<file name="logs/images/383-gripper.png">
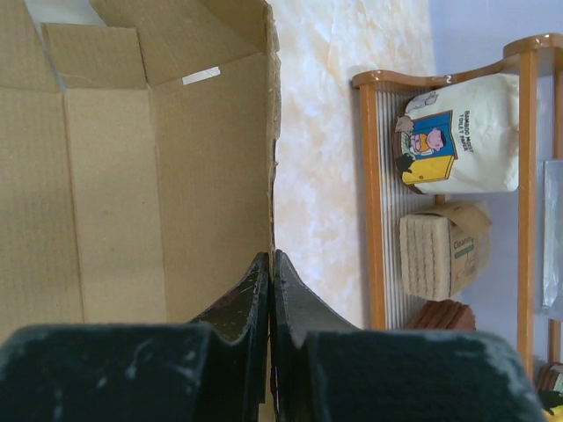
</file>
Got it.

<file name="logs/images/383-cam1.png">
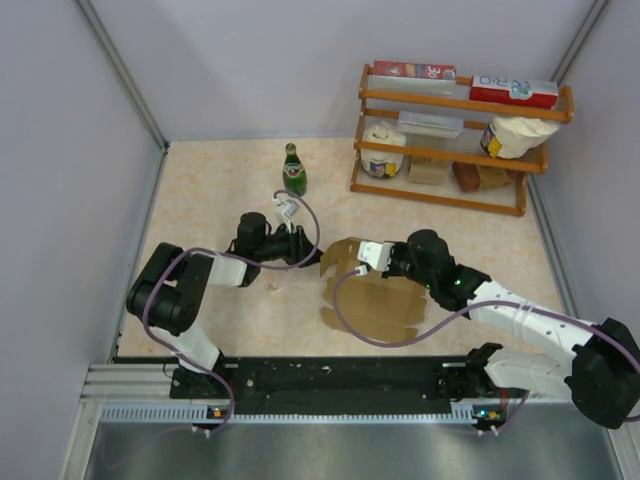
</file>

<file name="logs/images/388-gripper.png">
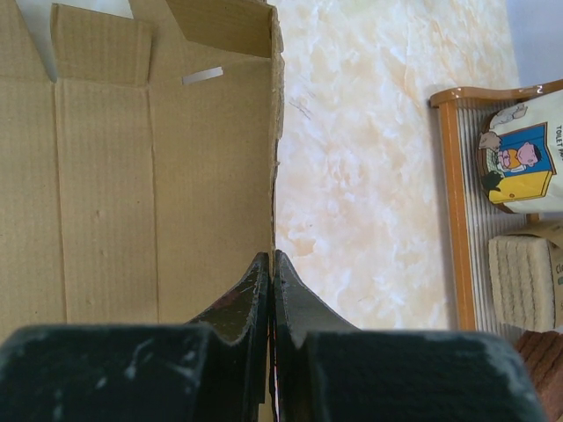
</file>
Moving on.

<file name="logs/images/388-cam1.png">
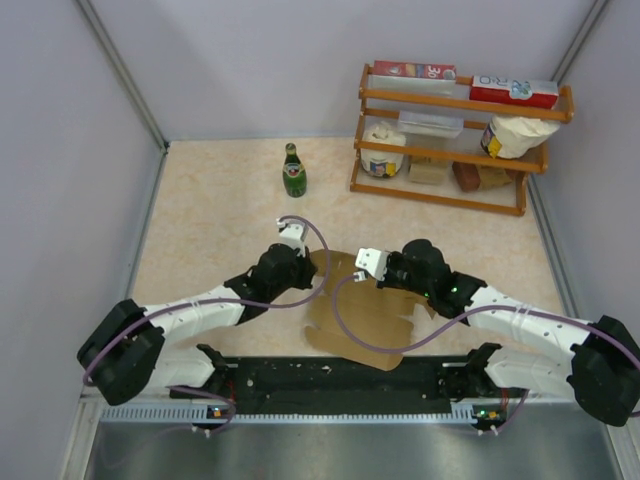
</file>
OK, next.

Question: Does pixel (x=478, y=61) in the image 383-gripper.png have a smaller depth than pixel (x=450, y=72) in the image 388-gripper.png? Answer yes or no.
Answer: no

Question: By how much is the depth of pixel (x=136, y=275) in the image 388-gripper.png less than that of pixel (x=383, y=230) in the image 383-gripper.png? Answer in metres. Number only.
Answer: 0.196

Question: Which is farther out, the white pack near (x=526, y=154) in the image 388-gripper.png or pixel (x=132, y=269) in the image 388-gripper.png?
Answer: white pack near (x=526, y=154) in the image 388-gripper.png

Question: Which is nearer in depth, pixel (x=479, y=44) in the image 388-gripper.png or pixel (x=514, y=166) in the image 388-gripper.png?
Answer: pixel (x=514, y=166) in the image 388-gripper.png

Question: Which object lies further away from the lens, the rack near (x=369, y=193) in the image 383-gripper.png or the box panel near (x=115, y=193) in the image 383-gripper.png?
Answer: rack

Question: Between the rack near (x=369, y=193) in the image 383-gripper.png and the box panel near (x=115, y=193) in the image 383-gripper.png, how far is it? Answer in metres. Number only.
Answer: 0.262

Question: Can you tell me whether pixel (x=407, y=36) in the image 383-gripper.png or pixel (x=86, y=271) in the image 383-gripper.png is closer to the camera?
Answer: pixel (x=86, y=271) in the image 383-gripper.png

